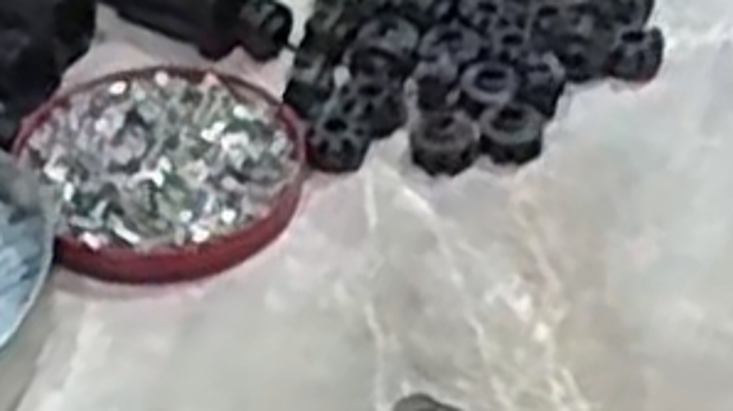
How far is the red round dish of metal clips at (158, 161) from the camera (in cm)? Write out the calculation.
Opposite edges: (13, 151), (306, 151)
Real span ≈ 8.4 cm
Span in the image = 306 - 13 = 293 px
Focal length ≈ 1810 px
Distance = focal length · real span / span in the image = 1810 · 8.4 / 293 = 51.9 cm
